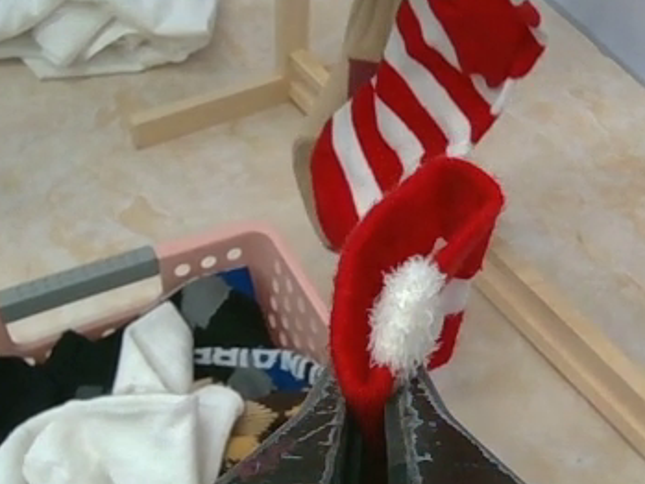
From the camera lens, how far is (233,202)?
22.79 inches

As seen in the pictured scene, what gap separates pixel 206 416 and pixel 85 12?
429mm

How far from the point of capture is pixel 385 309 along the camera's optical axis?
0.123m

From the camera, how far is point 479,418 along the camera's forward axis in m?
0.466

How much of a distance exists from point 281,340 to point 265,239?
0.064 m

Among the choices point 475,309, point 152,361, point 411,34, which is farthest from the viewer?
point 475,309

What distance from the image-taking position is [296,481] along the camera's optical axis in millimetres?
85

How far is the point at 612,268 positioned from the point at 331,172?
10.98 inches

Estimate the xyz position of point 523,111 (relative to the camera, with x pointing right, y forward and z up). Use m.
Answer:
(0.174, 0.675, 0.112)

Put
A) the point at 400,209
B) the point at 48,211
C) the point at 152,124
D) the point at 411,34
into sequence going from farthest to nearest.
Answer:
the point at 152,124
the point at 48,211
the point at 411,34
the point at 400,209

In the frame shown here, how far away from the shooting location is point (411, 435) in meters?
0.098

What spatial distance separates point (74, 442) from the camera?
1.067ft

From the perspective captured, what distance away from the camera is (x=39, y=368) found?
0.419 metres

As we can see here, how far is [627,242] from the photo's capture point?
57.3 cm

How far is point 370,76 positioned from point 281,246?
122 millimetres

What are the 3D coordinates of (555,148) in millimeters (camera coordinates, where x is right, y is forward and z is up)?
(192, 643, 77)

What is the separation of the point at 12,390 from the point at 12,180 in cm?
22.0

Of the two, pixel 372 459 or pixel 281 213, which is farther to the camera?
pixel 281 213

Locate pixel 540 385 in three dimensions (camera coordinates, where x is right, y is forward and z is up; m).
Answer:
(0.136, 0.484, -0.089)

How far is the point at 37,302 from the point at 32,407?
51 mm

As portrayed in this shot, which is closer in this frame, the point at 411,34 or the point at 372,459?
the point at 372,459

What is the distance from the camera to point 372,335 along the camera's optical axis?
12.2 centimetres
